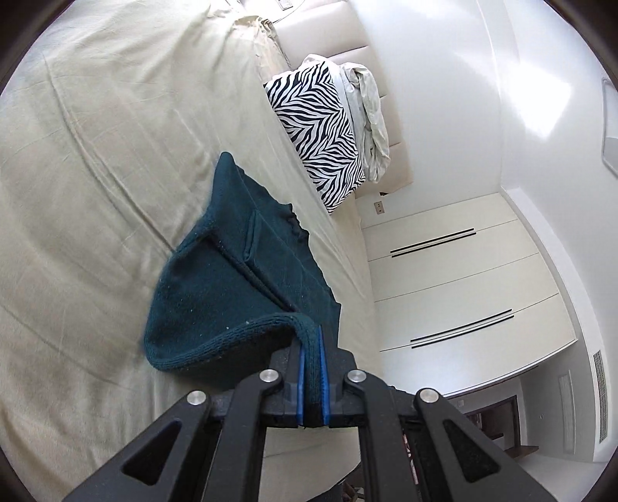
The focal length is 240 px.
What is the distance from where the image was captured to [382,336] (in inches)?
79.40

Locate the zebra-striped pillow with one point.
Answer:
(321, 131)

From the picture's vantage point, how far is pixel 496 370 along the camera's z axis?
1.350 m

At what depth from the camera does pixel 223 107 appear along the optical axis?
0.345 m

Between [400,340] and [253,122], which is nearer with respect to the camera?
[253,122]

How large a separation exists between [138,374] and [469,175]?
9.552 ft

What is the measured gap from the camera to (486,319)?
1608 millimetres

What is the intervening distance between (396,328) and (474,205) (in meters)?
1.743

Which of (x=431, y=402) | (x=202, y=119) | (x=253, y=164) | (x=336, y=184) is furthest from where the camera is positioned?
(x=336, y=184)

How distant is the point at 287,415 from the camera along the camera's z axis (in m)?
0.066

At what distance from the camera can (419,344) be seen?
5.967 ft

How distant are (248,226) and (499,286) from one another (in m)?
2.283

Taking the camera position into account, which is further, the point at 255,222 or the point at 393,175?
the point at 393,175

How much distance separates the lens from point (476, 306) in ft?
5.629

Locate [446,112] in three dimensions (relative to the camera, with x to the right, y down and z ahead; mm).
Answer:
(1249, -1411, 1557)

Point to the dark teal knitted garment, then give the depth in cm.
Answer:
[232, 294], 27.3 cm

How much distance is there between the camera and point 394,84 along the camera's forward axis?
1433 mm

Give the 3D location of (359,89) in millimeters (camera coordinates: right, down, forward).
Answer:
(215, -769, 806)

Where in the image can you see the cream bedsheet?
[97, 162]

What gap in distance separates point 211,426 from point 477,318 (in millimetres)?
2220
